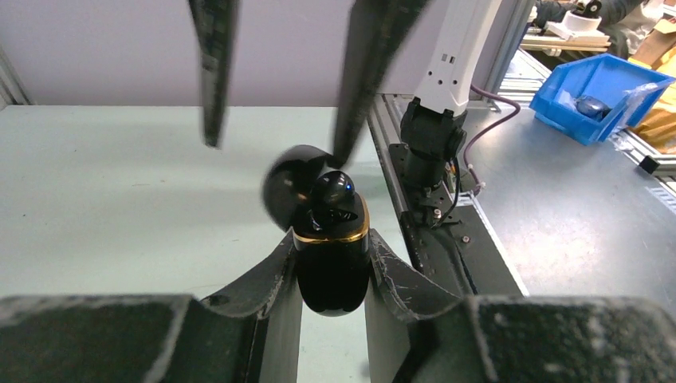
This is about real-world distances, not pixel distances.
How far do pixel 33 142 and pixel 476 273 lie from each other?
0.748 metres

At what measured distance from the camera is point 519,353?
0.030 m

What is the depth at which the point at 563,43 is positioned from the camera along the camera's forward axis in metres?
1.147

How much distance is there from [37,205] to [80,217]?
0.238 feet

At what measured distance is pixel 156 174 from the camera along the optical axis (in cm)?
54.9

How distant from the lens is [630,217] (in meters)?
0.548

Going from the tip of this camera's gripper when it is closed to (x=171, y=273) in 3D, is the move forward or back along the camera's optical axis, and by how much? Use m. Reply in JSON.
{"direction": "forward", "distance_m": 0.270}

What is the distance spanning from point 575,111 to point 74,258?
0.885m

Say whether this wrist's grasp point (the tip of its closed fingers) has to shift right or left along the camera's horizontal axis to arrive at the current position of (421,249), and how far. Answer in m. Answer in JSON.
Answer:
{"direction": "right", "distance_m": 0.112}

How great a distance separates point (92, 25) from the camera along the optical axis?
2.092ft

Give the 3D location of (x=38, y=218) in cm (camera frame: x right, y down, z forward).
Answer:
(-41.5, 3.6, 46.7)

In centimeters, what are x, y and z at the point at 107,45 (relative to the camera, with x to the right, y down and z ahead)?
(-45.5, -28.6, 66.2)

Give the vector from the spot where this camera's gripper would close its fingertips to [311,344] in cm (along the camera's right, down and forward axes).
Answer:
(-3.0, 14.5, 21.8)

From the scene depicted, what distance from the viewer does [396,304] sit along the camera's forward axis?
0.071 meters

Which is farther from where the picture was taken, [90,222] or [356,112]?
[90,222]

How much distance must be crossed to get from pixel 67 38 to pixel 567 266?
3.076ft

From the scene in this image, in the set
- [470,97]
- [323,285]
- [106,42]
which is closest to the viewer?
[323,285]

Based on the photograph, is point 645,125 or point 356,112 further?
point 645,125

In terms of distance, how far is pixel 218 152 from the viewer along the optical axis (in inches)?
23.73

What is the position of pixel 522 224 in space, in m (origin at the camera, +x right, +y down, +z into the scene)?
(0.278, 0.050, 0.521)

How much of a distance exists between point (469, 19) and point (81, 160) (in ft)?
2.023

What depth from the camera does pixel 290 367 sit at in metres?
0.093

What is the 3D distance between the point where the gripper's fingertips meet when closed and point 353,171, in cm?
44.4

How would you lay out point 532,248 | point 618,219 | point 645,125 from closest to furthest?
point 532,248
point 618,219
point 645,125

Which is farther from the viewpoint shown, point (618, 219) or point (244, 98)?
point (244, 98)

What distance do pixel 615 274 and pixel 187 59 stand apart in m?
0.822

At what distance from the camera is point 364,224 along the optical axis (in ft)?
0.321
